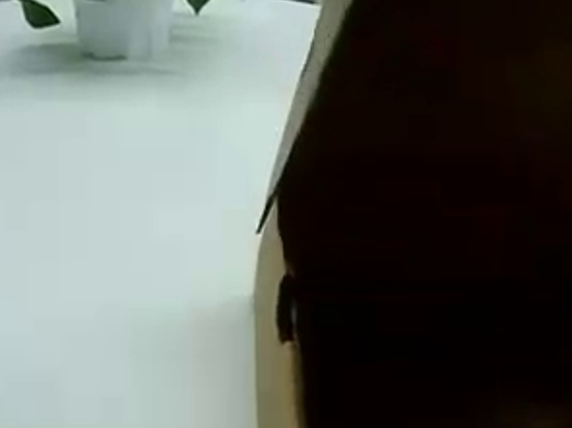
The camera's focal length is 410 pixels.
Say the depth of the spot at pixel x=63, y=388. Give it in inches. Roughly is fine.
About 7 in
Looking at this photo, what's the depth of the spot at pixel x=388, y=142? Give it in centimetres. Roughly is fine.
About 18 cm
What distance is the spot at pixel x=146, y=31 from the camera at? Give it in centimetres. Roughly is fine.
About 50 cm
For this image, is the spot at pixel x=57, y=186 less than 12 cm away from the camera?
No
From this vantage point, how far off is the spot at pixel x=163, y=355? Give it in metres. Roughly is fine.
About 0.21 m
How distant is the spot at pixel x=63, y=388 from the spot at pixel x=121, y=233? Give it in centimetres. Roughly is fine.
About 12 cm
